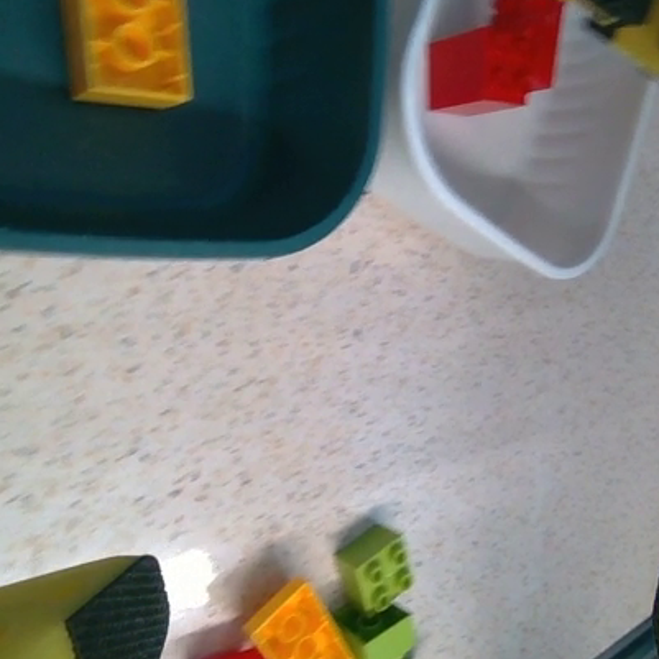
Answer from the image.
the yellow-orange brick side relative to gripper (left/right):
left
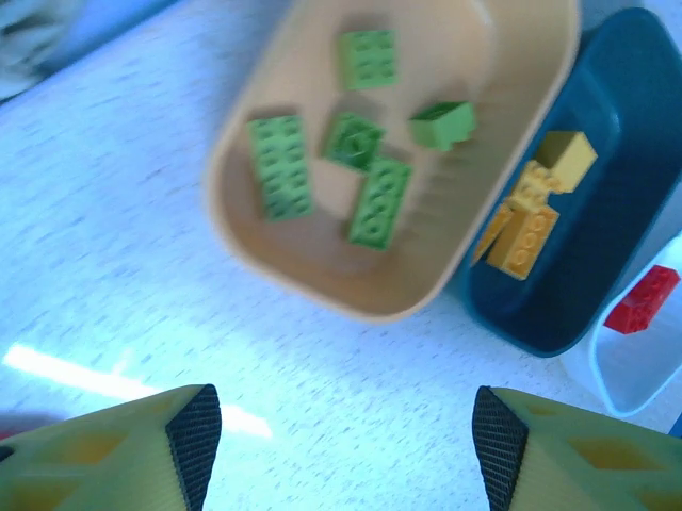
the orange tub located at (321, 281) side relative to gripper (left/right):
left
